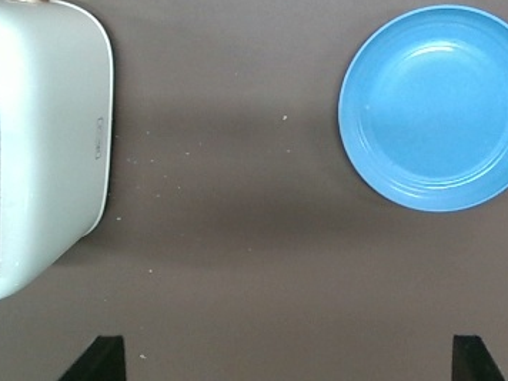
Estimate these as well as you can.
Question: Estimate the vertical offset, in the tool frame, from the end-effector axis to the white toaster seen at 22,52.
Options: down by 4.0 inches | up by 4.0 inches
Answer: up by 4.0 inches

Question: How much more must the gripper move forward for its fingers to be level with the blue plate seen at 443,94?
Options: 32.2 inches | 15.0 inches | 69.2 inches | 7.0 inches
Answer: 15.0 inches

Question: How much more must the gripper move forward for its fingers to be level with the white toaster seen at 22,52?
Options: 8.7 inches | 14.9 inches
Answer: 8.7 inches

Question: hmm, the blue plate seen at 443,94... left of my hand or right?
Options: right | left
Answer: right

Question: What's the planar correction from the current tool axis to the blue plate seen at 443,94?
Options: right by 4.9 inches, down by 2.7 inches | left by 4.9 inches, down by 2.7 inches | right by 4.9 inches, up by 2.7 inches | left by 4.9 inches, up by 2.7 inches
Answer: right by 4.9 inches, up by 2.7 inches

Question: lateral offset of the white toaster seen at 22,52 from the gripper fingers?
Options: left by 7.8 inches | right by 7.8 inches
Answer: left by 7.8 inches

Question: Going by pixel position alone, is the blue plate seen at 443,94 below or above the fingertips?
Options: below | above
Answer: above

